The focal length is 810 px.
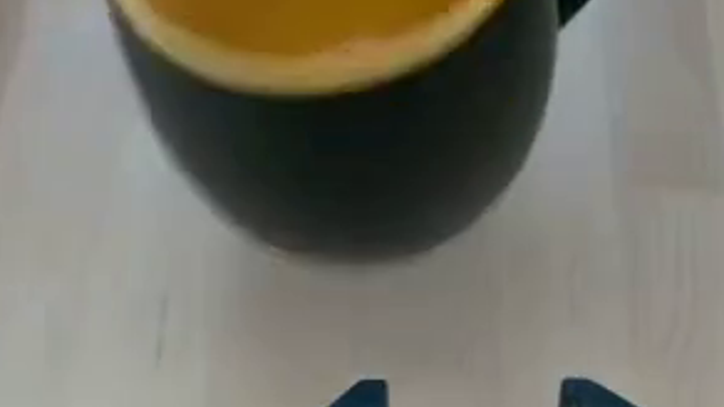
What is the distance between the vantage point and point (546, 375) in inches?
10.54

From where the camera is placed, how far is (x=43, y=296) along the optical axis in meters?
0.277

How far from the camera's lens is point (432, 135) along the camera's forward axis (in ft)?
0.550

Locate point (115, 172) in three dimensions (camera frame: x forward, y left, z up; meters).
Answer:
(0.302, 0.091, 0.011)

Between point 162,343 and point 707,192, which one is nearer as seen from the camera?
point 162,343

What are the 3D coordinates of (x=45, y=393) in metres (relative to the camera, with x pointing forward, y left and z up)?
(0.260, 0.102, -0.062)

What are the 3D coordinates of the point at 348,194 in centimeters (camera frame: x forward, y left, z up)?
(17.4, 0.3, 0.2)

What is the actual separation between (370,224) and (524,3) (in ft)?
0.187

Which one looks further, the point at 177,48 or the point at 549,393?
the point at 549,393

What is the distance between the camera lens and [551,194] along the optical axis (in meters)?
0.303

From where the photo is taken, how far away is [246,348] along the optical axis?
0.270 m

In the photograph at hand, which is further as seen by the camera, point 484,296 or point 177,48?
point 484,296

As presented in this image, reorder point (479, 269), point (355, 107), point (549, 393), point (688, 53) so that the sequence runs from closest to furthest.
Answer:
point (355, 107) < point (549, 393) < point (479, 269) < point (688, 53)

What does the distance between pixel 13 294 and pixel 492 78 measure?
0.624ft

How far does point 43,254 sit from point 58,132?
51mm

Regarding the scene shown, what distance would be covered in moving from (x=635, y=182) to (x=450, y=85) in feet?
0.566

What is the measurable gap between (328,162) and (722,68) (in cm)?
23.9

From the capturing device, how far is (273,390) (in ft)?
0.861

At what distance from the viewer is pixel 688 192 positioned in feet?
1.005

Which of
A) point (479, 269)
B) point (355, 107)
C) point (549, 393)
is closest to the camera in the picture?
point (355, 107)

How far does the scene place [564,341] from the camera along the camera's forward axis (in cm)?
27.4

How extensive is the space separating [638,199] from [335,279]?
0.120 metres

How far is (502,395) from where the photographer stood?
0.264 meters
